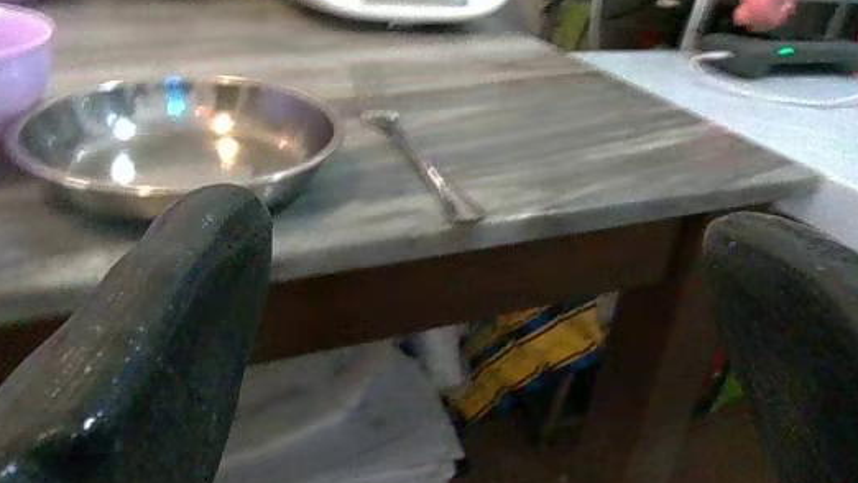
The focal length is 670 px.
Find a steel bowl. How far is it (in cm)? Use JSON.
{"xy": [166, 140], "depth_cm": 35.9}
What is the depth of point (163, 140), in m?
0.359
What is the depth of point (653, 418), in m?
0.538
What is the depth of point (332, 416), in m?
0.775
